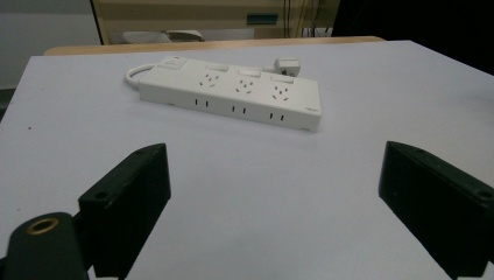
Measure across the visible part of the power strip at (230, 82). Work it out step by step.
Real size ≈ 25.3 cm
Edge pixels: (138, 67), (320, 98)
Apparent size = √((320 − 138)² + (98 − 67)²) = 185 px
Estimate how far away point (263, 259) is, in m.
0.173
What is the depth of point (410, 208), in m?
0.083
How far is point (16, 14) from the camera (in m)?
1.123
